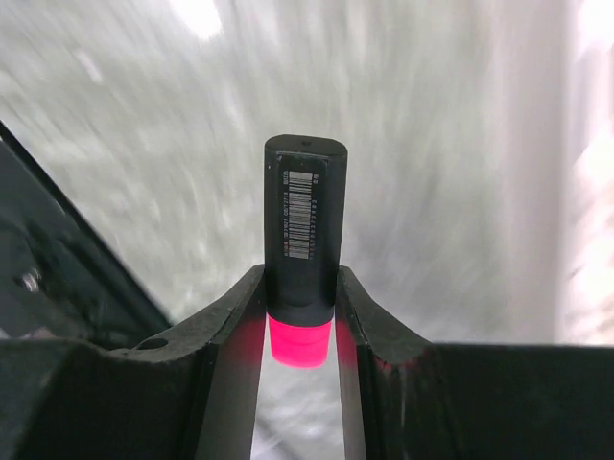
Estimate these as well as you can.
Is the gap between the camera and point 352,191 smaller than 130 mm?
Nope.
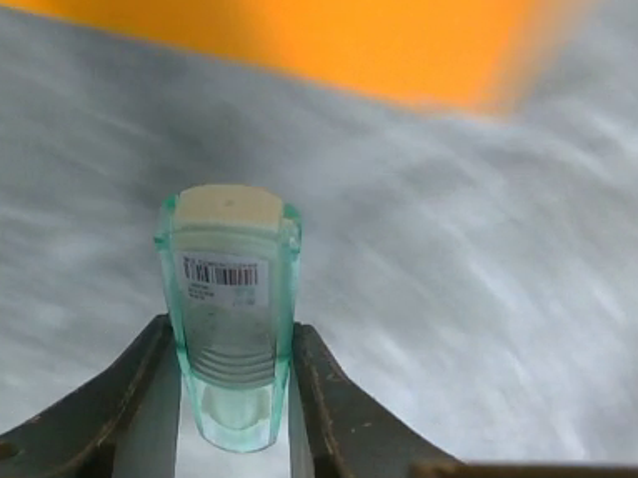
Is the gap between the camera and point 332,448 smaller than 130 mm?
Yep.
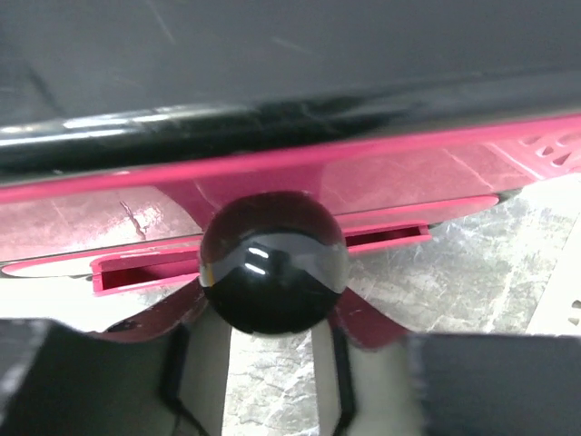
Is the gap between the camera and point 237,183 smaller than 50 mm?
Nope.
